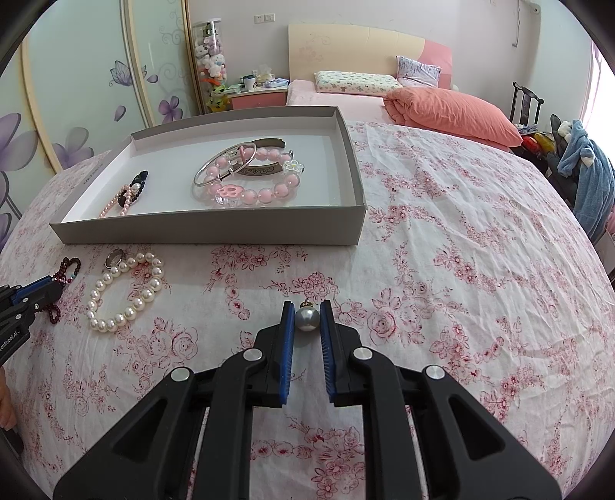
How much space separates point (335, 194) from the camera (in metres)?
0.193

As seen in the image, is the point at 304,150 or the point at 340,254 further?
the point at 304,150

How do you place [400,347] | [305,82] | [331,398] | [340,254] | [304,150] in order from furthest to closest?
[305,82], [304,150], [340,254], [400,347], [331,398]

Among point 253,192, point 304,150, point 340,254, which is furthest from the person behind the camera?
point 304,150

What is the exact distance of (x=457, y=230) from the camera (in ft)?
0.556

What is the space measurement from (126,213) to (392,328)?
10.09 inches

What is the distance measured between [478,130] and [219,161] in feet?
3.870

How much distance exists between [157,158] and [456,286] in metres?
0.361

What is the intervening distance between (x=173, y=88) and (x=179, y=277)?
1.988 m

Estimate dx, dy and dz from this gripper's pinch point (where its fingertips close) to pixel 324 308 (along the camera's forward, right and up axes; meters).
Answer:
(-0.016, 0.007, 0.008)

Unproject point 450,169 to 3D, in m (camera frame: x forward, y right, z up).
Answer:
(0.233, 0.171, 0.095)

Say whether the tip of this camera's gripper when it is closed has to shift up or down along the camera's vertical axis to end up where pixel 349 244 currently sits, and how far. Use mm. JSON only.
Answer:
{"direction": "up", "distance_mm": 40}

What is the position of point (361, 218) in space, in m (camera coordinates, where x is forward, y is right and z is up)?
(0.138, 0.033, 0.018)

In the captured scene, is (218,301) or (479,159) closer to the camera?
(218,301)

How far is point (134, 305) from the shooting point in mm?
122

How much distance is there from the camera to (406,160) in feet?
0.771

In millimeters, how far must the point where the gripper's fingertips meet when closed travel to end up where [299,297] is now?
12

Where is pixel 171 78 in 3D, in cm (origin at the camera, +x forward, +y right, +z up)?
(124.9, -104.9, 132.4)

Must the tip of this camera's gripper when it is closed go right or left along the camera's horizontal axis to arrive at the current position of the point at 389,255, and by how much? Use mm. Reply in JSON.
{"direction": "right", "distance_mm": 54}

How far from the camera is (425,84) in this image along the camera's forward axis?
1.456 meters

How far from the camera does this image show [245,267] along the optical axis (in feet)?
0.489

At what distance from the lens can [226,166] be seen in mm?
208

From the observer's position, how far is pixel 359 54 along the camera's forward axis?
1.457 m

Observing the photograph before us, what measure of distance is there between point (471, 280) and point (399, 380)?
4.56 inches

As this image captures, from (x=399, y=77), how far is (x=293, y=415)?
2208 mm

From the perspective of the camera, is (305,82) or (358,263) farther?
(305,82)

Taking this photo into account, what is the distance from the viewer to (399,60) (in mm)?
1403
